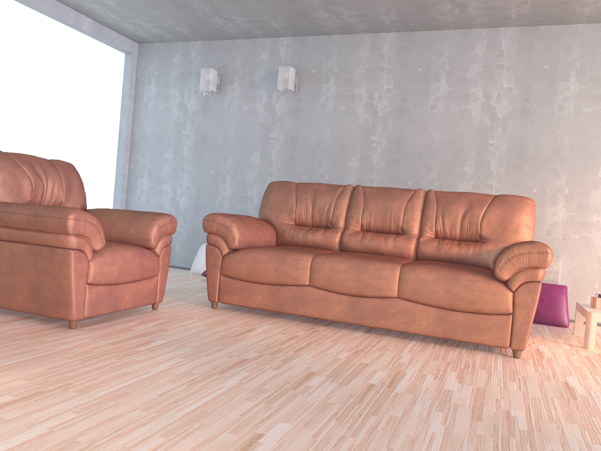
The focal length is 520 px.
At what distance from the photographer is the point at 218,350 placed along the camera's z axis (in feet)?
8.24

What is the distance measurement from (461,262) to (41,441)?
110 inches

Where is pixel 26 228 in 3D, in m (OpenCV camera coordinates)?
(-1.40, 0.02, 2.66)

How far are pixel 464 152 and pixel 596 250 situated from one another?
4.39 feet

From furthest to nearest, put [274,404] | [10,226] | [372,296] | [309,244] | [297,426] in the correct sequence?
[309,244] → [372,296] → [10,226] → [274,404] → [297,426]

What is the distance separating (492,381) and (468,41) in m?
3.32

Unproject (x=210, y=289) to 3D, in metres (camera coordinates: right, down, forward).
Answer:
(-0.61, 0.44, 3.54)

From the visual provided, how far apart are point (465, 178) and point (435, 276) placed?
6.25 ft

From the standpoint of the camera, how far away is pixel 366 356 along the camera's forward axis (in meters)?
2.65

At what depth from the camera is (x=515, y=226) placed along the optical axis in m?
3.52

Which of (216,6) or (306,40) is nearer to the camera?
(216,6)

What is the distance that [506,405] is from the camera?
2.08m

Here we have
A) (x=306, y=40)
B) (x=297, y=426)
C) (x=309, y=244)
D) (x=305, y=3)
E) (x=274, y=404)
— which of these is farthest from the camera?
(x=306, y=40)

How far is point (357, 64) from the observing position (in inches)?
197

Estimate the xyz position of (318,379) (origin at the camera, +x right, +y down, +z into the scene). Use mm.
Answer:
(76, 651, 2199)

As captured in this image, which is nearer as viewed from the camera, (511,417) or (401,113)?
(511,417)

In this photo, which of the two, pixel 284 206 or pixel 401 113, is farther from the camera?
pixel 401 113

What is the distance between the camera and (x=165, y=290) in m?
4.12

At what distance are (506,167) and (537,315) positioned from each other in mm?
1287

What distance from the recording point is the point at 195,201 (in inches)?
221

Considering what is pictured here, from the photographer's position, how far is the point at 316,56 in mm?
5140

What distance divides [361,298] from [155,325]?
1214mm

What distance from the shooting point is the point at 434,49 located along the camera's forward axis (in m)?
4.74
